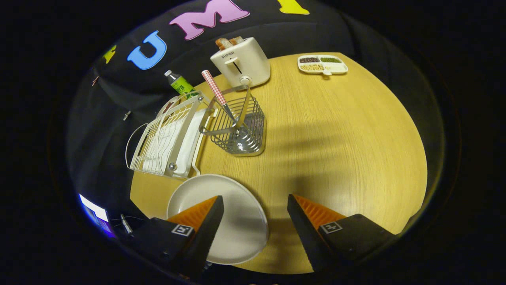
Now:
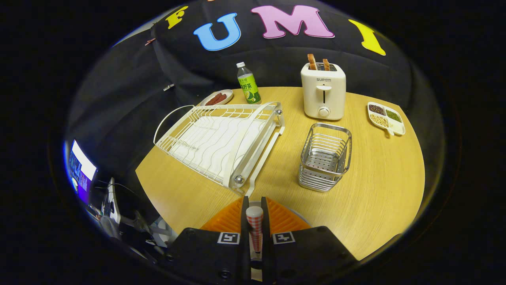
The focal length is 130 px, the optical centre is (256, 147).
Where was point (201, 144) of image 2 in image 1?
[158, 153]
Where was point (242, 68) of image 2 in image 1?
[170, 75]
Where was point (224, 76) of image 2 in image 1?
[167, 87]
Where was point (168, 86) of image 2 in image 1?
[126, 114]
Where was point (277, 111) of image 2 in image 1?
[199, 98]
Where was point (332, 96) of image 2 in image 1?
[244, 64]
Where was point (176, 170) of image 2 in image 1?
[152, 181]
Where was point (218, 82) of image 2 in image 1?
[167, 93]
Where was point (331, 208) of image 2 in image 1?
[273, 168]
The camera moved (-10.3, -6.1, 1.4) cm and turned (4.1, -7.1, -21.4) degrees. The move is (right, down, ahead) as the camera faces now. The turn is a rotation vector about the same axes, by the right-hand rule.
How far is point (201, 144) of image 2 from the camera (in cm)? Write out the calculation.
Match in image 1: (158, 153)
Lens distortion: too large to triangulate
Estimated depth ≈ 40.4 cm
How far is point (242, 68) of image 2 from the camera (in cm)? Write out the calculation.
Match in image 1: (170, 75)
Lens distortion: too large to triangulate
Estimated depth ≈ 36.3 cm
